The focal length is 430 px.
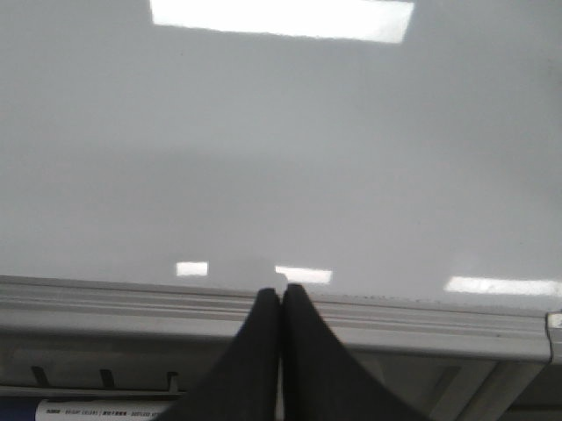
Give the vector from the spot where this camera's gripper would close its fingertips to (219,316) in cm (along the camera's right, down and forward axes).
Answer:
(-2.6, 1.3, 5.0)

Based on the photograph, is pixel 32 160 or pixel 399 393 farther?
pixel 399 393

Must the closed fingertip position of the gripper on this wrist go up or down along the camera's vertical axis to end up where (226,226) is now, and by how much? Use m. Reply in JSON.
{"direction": "up", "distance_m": 0.021}

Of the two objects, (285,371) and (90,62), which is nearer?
(285,371)

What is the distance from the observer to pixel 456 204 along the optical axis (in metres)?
0.186

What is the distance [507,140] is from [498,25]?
0.050 m

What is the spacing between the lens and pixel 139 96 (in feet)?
0.572

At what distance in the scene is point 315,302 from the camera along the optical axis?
0.556 ft

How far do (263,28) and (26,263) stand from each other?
13.3 centimetres

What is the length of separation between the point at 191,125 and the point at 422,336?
0.124 m

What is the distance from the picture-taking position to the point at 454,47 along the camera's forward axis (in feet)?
0.613

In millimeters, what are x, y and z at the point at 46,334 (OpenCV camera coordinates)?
(-85, 48, 155)

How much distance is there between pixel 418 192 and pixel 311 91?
0.063 meters

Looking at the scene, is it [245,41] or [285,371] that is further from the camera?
[245,41]

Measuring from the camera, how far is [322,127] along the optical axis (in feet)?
0.595

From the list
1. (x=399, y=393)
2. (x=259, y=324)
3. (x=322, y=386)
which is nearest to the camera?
(x=322, y=386)

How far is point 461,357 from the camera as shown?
0.561ft

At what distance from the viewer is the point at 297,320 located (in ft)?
0.305

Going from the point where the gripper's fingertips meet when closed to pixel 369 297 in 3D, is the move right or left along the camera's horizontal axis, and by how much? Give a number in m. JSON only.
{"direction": "right", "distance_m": 0.034}

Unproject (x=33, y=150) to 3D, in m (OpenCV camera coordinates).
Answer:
(-0.098, -0.020, 0.169)

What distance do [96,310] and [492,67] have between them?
0.624ft

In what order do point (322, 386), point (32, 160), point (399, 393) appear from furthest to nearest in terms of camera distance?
1. point (399, 393)
2. point (32, 160)
3. point (322, 386)

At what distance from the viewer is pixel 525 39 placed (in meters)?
0.191

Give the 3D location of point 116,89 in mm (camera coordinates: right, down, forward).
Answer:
(-67, -45, 173)

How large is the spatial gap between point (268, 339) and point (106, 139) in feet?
0.400

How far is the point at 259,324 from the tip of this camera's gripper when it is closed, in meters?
0.027

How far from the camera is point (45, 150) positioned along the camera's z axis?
16.9 centimetres
